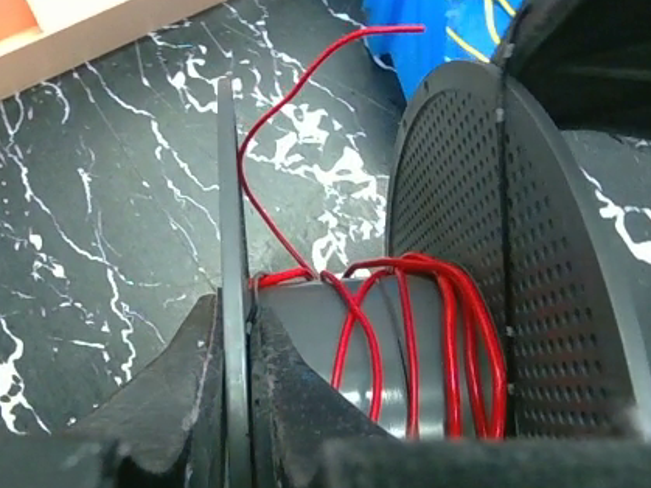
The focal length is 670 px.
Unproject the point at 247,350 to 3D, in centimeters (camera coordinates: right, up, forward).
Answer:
(-1.3, -1.7, 10.9)

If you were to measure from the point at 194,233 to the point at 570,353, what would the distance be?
0.269 m

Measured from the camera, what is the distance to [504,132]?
158 mm

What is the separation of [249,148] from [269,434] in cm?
31.8

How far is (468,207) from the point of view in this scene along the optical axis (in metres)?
0.181

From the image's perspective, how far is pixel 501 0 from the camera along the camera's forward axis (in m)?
0.407

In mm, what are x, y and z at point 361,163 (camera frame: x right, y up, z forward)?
(19, 46, 388)

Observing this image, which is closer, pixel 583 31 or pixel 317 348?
pixel 583 31

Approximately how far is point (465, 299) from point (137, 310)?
0.235m

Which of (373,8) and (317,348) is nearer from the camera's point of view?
(317,348)

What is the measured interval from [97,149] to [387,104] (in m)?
0.171

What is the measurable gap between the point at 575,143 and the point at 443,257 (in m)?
0.234

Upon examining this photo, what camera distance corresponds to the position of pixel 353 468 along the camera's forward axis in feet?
0.109

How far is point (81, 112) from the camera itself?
1.249ft

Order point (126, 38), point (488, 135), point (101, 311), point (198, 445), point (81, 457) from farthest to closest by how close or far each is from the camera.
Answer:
point (126, 38) → point (101, 311) → point (488, 135) → point (198, 445) → point (81, 457)

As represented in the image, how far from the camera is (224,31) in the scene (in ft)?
1.305

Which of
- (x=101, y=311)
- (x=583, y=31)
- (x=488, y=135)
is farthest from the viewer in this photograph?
(x=101, y=311)

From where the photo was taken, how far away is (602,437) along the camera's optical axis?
0.122m

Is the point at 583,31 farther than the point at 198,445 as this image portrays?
Yes

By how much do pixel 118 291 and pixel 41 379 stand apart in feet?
0.206

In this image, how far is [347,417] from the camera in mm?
85

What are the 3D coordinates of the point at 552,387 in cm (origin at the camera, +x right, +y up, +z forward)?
(4.5, -2.9, 14.0)

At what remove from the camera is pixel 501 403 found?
158 millimetres
